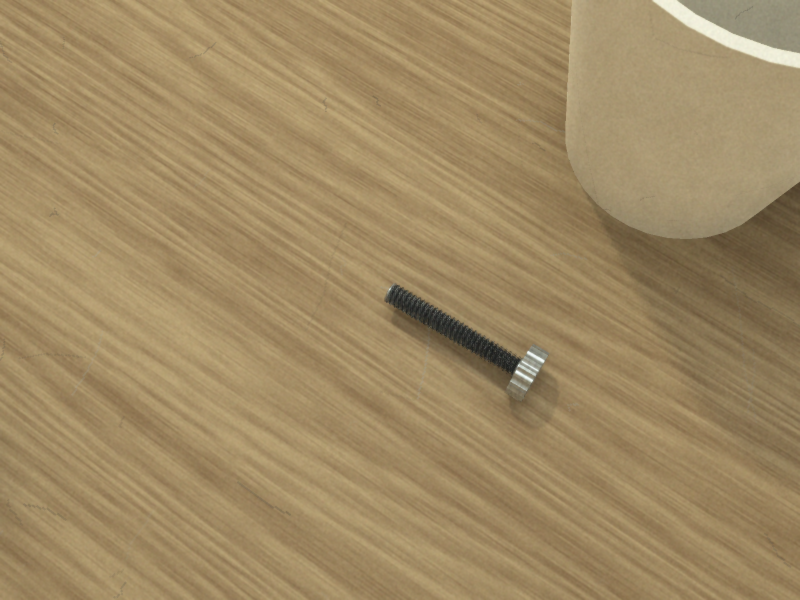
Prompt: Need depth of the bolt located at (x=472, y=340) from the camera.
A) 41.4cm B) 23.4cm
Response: B) 23.4cm

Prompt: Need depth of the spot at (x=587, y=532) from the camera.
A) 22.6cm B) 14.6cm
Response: A) 22.6cm

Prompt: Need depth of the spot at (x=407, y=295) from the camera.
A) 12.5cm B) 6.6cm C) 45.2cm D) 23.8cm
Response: D) 23.8cm

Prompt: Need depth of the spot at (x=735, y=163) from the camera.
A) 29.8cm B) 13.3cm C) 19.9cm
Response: C) 19.9cm

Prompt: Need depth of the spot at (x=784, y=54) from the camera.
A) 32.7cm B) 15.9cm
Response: B) 15.9cm

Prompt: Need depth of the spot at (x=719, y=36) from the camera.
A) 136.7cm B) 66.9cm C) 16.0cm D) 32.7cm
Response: C) 16.0cm

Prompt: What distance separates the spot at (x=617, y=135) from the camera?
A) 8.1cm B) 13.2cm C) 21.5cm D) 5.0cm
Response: C) 21.5cm

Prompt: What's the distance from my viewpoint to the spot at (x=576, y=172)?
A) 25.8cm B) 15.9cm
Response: A) 25.8cm

